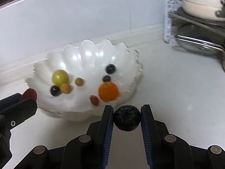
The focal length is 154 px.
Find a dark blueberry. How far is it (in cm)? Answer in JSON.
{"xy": [126, 117], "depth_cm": 11.2}
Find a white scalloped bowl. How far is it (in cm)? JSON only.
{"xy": [85, 54], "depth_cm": 45.2}
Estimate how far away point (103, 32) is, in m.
0.502
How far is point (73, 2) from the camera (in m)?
0.410
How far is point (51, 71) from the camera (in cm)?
39.9
